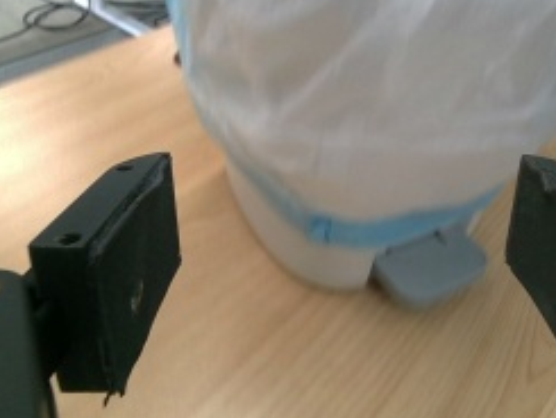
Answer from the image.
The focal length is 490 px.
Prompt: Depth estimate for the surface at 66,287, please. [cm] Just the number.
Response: 7.5

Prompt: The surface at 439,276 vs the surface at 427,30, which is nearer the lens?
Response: surface at 427,30

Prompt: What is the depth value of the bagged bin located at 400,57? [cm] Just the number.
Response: 16.5

